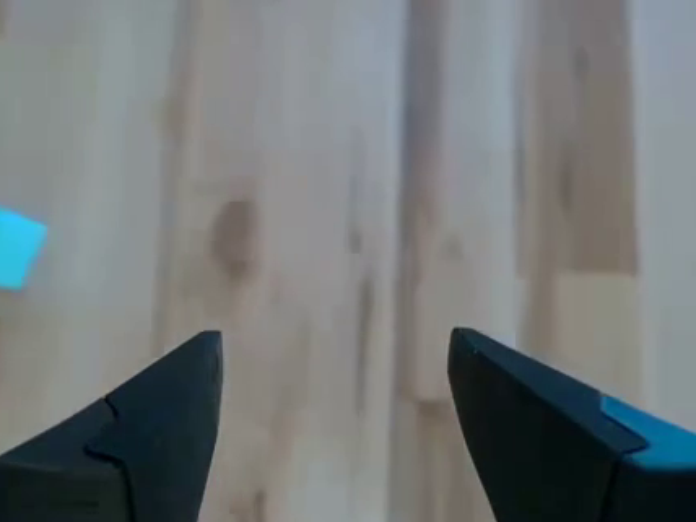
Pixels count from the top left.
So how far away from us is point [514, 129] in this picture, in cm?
About 21.2 cm.
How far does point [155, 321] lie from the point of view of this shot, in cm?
About 20.3 cm.
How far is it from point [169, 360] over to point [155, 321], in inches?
roughly 5.0 in
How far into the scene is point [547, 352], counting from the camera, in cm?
Estimated at 19.9 cm.
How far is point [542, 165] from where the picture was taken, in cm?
That's 21.0 cm.
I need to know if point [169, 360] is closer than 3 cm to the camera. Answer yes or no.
no
